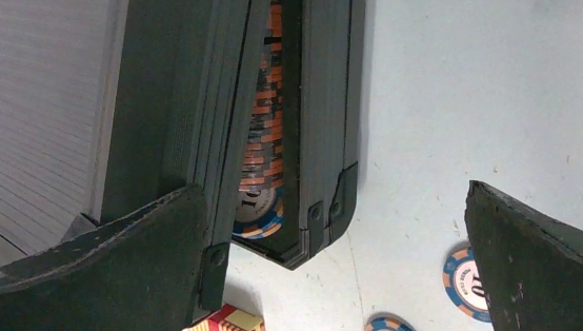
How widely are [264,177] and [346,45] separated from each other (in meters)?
0.071

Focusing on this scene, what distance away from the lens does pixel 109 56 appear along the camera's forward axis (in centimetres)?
12.4

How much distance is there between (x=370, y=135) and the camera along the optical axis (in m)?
0.235

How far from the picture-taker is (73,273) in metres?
0.080

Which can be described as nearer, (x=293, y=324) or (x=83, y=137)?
(x=83, y=137)

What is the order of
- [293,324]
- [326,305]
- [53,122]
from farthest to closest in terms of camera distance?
1. [293,324]
2. [326,305]
3. [53,122]

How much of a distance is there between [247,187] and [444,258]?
0.350 ft

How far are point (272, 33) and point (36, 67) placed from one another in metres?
0.084

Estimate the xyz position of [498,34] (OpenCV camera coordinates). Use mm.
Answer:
(87, -55, 179)

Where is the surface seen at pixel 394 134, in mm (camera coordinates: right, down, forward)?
(52, -16, 226)

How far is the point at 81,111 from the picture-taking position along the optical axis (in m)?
0.140

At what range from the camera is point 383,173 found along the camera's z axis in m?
0.237

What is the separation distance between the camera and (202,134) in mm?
140

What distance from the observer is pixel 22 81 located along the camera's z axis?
166 millimetres

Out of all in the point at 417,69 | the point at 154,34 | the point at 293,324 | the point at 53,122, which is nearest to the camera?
the point at 154,34

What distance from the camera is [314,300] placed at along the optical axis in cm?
30.3

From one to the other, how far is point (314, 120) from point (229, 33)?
2.64 inches

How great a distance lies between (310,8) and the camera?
0.175 metres

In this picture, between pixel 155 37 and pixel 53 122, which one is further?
pixel 53 122

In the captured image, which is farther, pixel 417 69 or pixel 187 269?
pixel 417 69

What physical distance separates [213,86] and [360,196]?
13.5 centimetres

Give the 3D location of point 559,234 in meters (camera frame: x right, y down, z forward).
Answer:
(0.057, 0.015, 0.092)

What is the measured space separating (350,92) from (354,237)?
9.1cm
